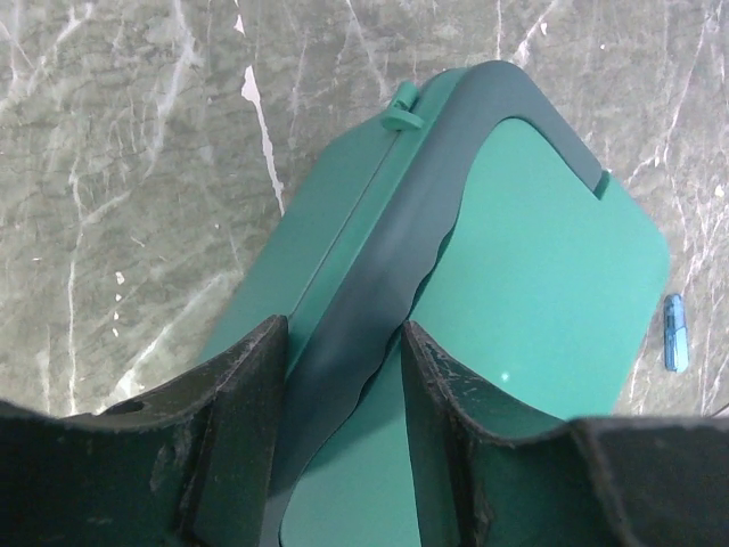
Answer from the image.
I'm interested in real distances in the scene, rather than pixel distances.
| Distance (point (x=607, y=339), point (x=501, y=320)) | 0.068m. |
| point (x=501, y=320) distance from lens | 0.169m. |
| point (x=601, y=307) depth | 0.196m. |
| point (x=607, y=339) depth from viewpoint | 0.201m. |
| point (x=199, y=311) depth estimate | 0.267m. |
